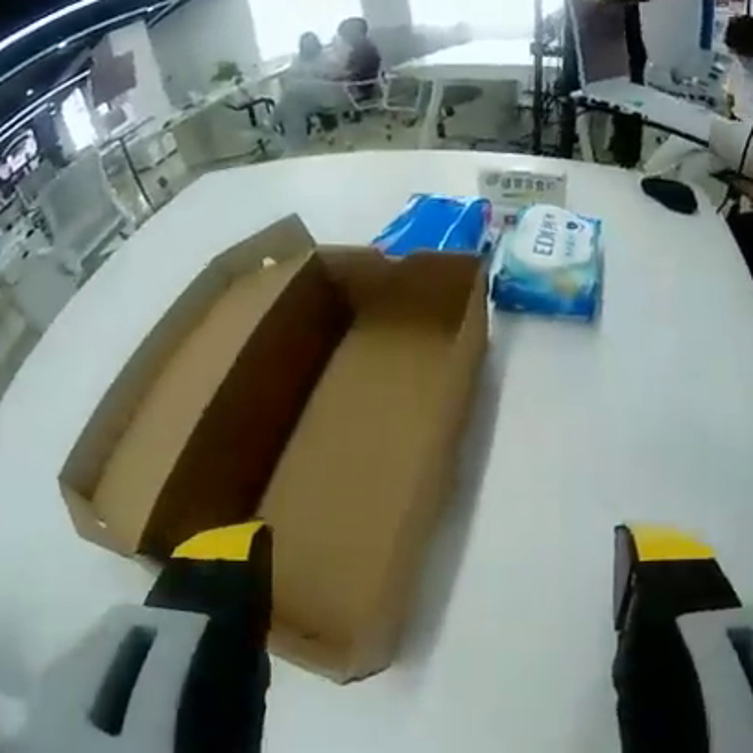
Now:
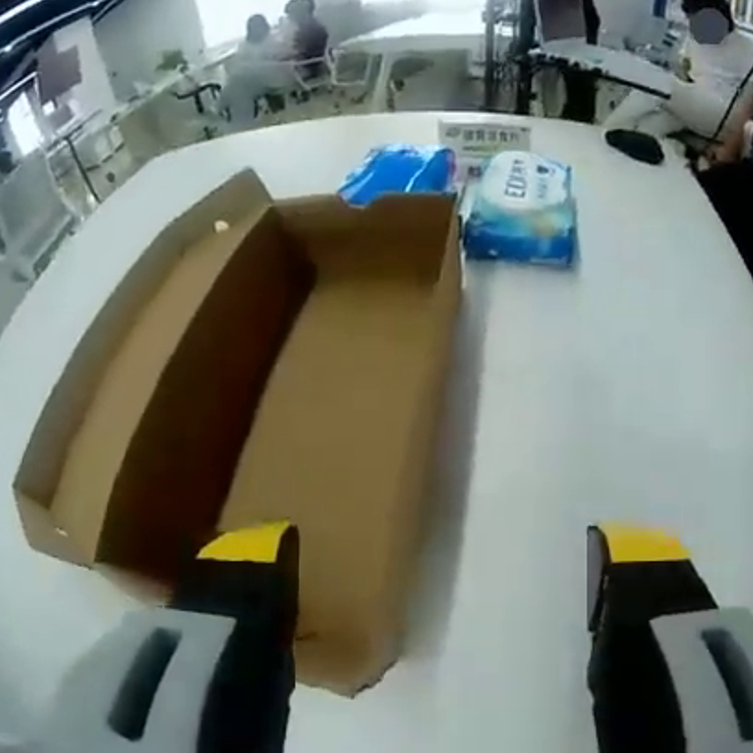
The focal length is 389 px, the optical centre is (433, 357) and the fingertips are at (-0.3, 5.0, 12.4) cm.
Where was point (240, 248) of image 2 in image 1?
[285, 291]
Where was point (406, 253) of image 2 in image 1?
[435, 306]
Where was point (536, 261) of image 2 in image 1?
[560, 316]
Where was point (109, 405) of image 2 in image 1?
[156, 417]
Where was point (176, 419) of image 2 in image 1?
[219, 439]
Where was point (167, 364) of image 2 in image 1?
[215, 392]
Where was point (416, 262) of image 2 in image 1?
[443, 315]
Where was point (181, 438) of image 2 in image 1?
[223, 455]
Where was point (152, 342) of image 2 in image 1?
[197, 368]
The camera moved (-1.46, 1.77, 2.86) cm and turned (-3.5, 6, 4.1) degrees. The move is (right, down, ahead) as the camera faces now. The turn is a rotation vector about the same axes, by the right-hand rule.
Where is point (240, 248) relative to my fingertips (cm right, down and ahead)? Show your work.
Match in image 1: (285, 291)
Lens distortion: too large to triangulate
Depth ≈ 25.2 cm
Right of the camera ≈ -14.2 cm
Down from the camera ≈ -8.1 cm
Offset = (right, down, depth) - fingertips = (-14.2, -8.1, 25.2) - (-0.3, 5.0, 12.4) = (-13.9, -13.1, 12.8) cm
Would the fingertips close on that exact spot? no
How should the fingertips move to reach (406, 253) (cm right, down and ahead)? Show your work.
Match in image 1: (435, 306)
Lens distortion: small
Corrected for the turn = (435, 306) rotated by (3.5, -6, -4.1) degrees = (389, 283)
Disparity in y = 283 - 253 = 30 px
Pixels from centre = 283 - 357 = -74 px
Depth = (focal length · move down - pixels from centre · move ahead) / disparity = (389 · 1.77 - (-74) · 2.86) / 30 = (688.53 - (-211.64)) / 30 = 900.17 / 30 = 30.0 cm
Right of the camera ≈ -2.1 cm
Down from the camera ≈ -8.3 cm
Offset = (right, down, depth) - fingertips = (-2.1, -8.3, 30.0) - (-0.3, 5.0, 12.4) = (-1.8, -13.3, 17.6) cm
Would the fingertips close on that exact spot? no
